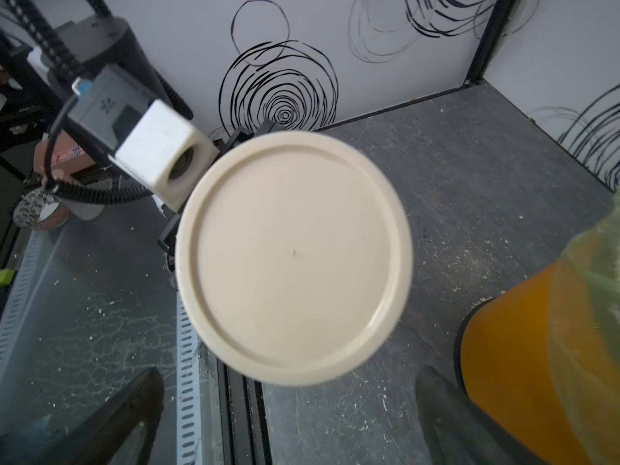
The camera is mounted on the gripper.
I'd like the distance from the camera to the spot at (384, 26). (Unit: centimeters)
60.8 cm
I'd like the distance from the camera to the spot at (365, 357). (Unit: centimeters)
8.4 cm
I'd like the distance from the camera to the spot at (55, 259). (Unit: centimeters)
54.4 cm
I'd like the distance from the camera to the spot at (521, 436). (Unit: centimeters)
30.0 cm
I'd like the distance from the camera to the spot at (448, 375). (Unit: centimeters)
40.0 cm
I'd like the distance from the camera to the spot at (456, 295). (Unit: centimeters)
45.7 cm
